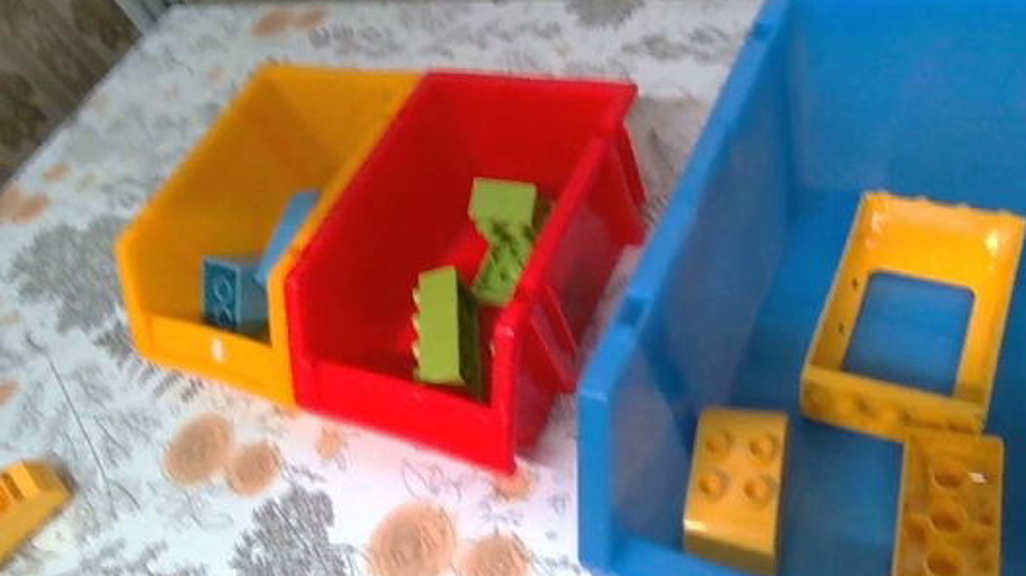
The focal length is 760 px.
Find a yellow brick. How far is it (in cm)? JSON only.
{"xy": [740, 444], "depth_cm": 27.8}
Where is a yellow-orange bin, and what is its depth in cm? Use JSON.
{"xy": [302, 125], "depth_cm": 45.7}
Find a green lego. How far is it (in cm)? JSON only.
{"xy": [446, 349], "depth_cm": 34.8}
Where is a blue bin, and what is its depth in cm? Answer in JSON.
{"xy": [1021, 94], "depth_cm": 29.2}
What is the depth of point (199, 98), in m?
0.605
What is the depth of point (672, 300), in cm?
25.0
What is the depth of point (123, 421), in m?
0.430
